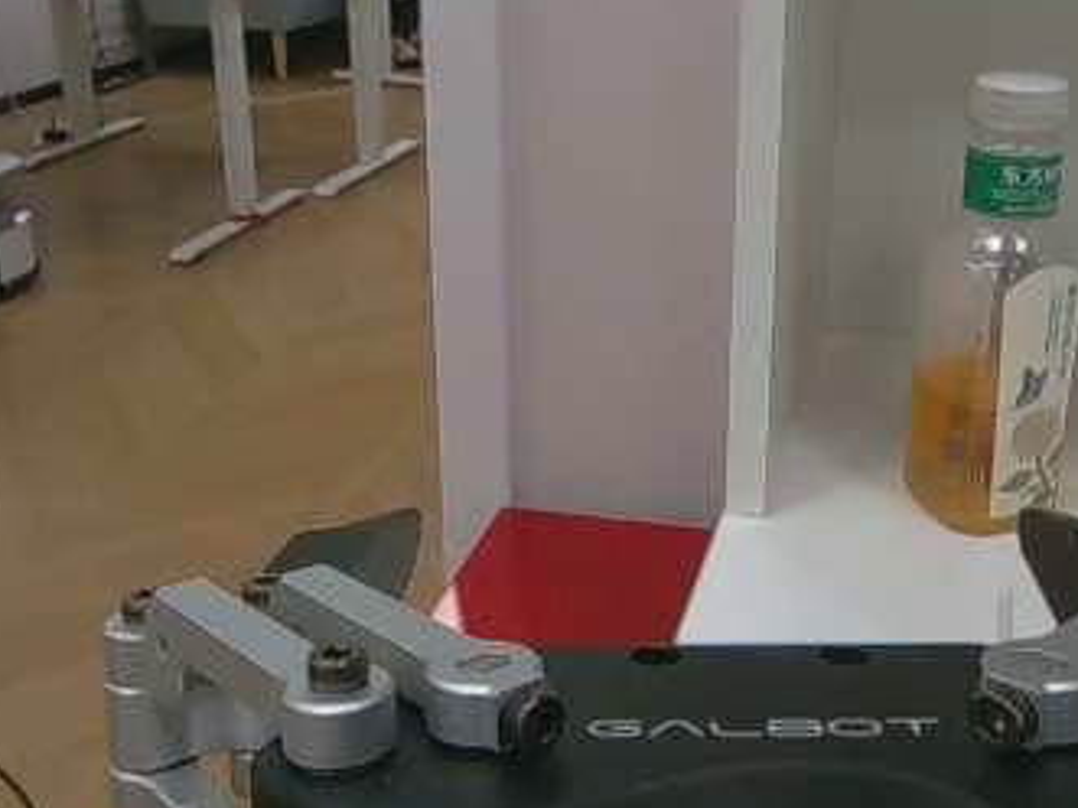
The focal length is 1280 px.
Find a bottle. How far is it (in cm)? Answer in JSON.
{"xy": [1001, 317], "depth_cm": 53.8}
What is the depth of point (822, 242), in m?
0.765
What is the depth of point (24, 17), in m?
4.340
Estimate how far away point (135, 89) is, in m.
4.726
